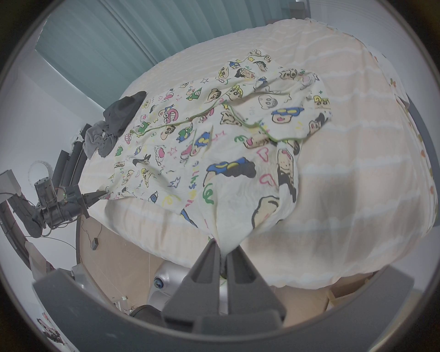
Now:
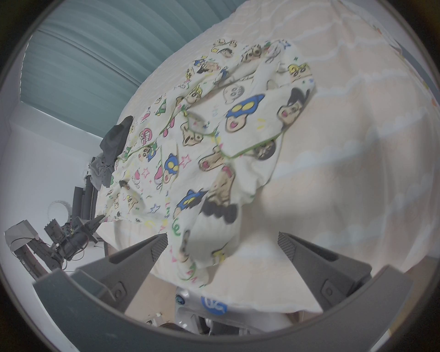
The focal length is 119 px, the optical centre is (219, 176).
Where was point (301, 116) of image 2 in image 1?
[315, 134]
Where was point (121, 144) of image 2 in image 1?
[130, 116]
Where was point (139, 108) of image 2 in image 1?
[155, 86]
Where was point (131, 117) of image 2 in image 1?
[144, 93]
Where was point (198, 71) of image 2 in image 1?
[235, 75]
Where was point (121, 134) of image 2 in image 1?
[132, 107]
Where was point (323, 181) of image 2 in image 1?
[325, 179]
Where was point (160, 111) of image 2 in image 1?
[193, 97]
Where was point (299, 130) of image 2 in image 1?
[314, 144]
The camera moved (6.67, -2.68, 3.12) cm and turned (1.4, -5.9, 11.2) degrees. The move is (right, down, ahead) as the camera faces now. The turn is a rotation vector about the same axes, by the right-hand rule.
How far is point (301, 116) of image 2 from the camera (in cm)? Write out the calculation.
Match in image 1: (315, 134)
Lens distortion: too large to triangulate
Depth ≈ 10.6 cm
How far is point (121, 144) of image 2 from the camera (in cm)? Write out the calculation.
Match in image 1: (130, 116)
Lens distortion: too large to triangulate
Depth ≈ 45.9 cm
